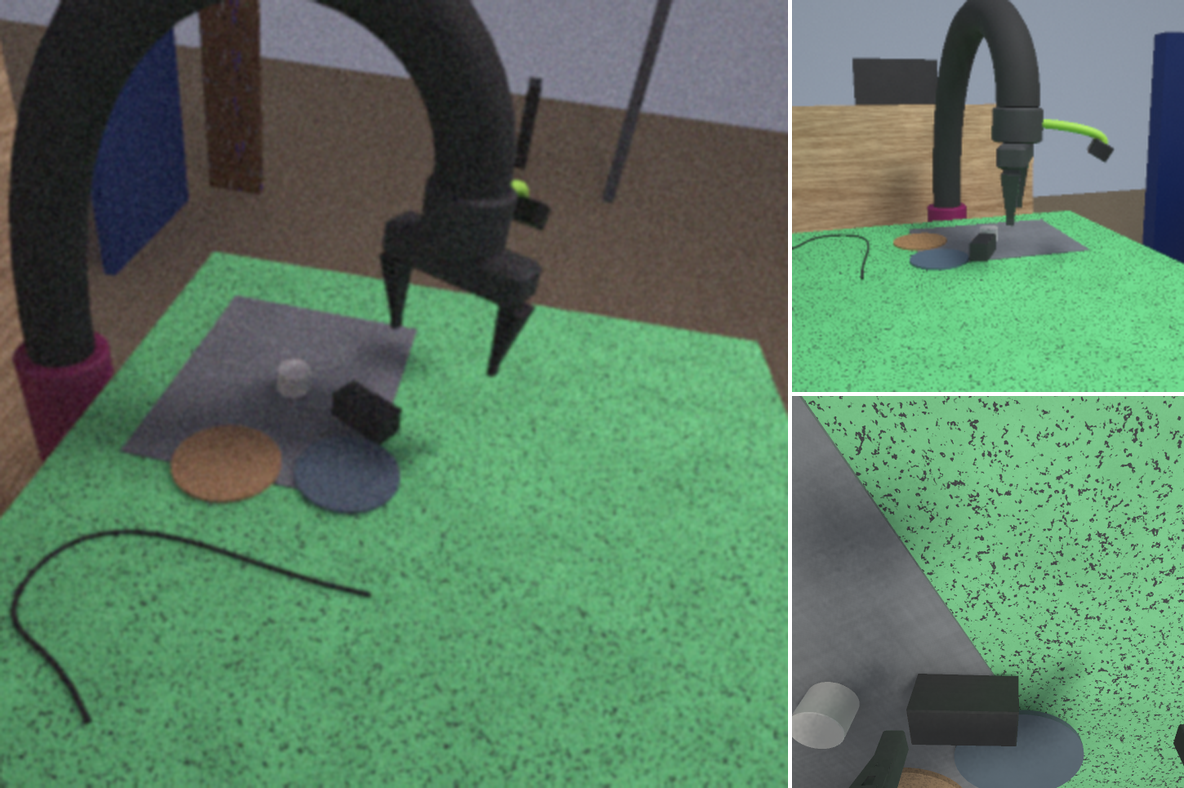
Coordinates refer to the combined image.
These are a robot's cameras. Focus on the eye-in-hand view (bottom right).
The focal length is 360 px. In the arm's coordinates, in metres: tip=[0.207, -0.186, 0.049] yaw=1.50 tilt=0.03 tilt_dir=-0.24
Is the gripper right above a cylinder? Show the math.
Cylinder: at (824, 715)
Going straight down, the gripper lands at: (1032, 615)
Offset right in the picture ~ -0.120 m
Offset up in the picture ~ -0.051 m
Picture right, in the arm's axes = (cos(yaw), sin(yaw)) = (cos(1.50), sin(1.50)) = (0.071, 0.997)
Picture up, in the arm's axes = (-sin(yaw), cos(yaw)) = (-0.997, 0.071)
Move = offset right * picture right + offset up * picture up = -0.120 * (0.071, 0.997) + (-0.051) * (-0.997, 0.071) = (0.042, -0.123) m
Target = tip + move = (0.207, -0.186) + (0.042, -0.123) = (0.249, -0.309) m
Distance to move = sqrt(0.042**2 + (-0.123)**2) = 0.130 m
Lined up (within 0.02 m)? 0.130 >= 0.02, so no
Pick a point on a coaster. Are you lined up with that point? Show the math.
Coaster: at (1029, 762)
Going straight down, the gripper lands at: (1032, 615)
Offset right in the picture ~ -0.001 m
Offset up in the picture ~ -0.127 m
Picture right, in the arm's axes = (cos(yaw), sin(yaw)) = (cos(1.50), sin(1.50)) = (0.071, 0.997)
Picture up, in the arm's axes = (-sin(yaw), cos(yaw)) = (-0.997, 0.071)
Move = offset right * picture right + offset up * picture up = -0.001 * (0.071, 0.997) + (-0.127) * (-0.997, 0.071) = (0.127, -0.010) m
Target = tip + move = (0.207, -0.186) + (0.127, -0.010) = (0.334, -0.196) m
Distance to move = sqrt(0.127**2 + (-0.010)**2) = 0.127 m
Lined up (within 0.02 m)? 0.127 >= 0.02, so no
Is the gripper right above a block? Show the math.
Block: at (963, 710)
Going straight down, the gripper lands at: (1032, 615)
Offset right in the picture ~ -0.039 m
Offset up in the picture ~ -0.043 m
Picture right, in the arm's axes = (cos(yaw), sin(yaw)) = (cos(1.50), sin(1.50)) = (0.071, 0.997)
Picture up, in the arm's axes = (-sin(yaw), cos(yaw)) = (-0.997, 0.071)
Move = offset right * picture right + offset up * picture up = -0.039 * (0.071, 0.997) + (-0.043) * (-0.997, 0.071) = (0.040, -0.042) m
Target = tip + move = (0.207, -0.186) + (0.040, -0.042) = (0.247, -0.228) m
Distance to move = sqrt(0.040**2 + (-0.042)**2) = 0.058 m
Lined up (within 0.02 m)? 0.058 >= 0.02, so no
